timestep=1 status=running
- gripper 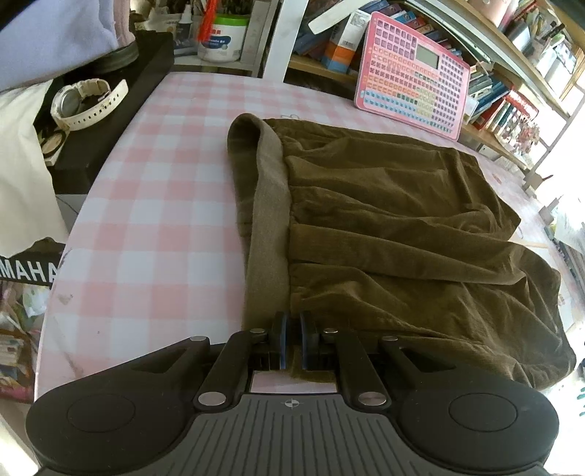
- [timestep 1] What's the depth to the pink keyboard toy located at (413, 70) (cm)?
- Close to 42.5 cm.
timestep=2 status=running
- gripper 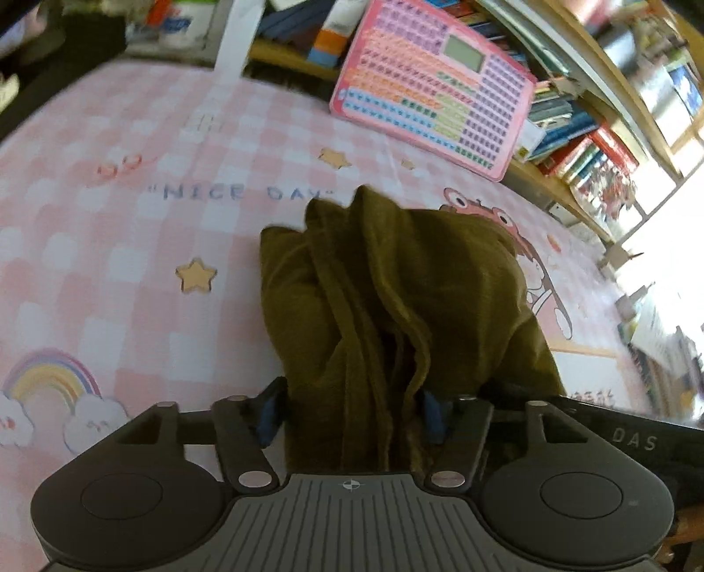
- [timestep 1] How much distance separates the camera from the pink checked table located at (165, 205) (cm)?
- Somewhere near 20.6 cm.
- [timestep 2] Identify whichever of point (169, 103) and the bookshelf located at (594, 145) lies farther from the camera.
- the bookshelf located at (594, 145)
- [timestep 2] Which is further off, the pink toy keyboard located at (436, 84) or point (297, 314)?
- The farther one is the pink toy keyboard located at (436, 84).
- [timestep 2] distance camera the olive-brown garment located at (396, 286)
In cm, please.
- The depth is 14.4 cm.
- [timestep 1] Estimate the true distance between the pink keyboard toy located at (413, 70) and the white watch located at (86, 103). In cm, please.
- My estimate is 56.6 cm.
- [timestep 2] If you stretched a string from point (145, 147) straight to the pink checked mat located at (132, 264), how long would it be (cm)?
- About 12.9 cm apart.
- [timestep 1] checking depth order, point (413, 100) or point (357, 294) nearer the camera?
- Point (357, 294) is nearer.
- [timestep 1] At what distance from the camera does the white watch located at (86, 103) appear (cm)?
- Approximately 21.2 cm.
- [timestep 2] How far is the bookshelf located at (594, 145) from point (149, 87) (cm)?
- Around 83.2 cm, point to point.
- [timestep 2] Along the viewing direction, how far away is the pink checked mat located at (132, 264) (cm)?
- The camera is 16.5 cm from the pink checked mat located at (132, 264).
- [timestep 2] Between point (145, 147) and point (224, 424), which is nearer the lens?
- I'd say point (224, 424).
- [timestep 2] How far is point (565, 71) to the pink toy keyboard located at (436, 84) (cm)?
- Roughly 23.2 cm in a straight line.
